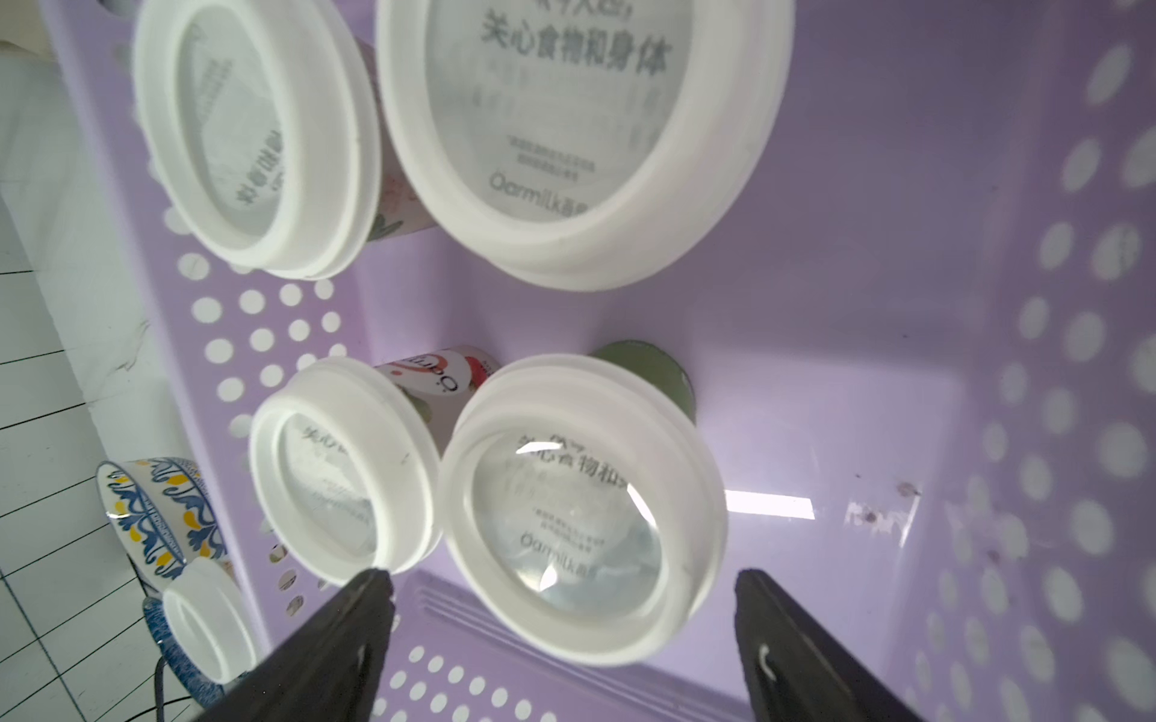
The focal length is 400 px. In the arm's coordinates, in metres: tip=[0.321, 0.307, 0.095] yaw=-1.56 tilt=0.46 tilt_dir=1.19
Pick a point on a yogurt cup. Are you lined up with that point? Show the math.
Yogurt cup: at (582, 512)
Going straight down, the gripper lands at: (579, 564)
Gap right in the image ≈ -0.001 m
Gap up in the image ≈ 0.013 m
Image right, in the arm's axes = (cos(yaw), sin(yaw)) = (cos(-1.56), sin(-1.56)) = (0.011, -1.000)
Image up, in the arm's axes = (-sin(yaw), cos(yaw)) = (1.000, 0.011)
Move = gap right × image right + gap up × image up = -0.001 × (0.011, -1.000) + 0.013 × (1.000, 0.011) = (0.013, 0.001) m
New position = tip + move = (0.321, 0.307) + (0.013, 0.001) = (0.334, 0.308) m
Distance to move = √(0.013² + 0.001²) = 0.013 m
Lined up (within 0.02 m)? 0.013 < 0.02, so yes
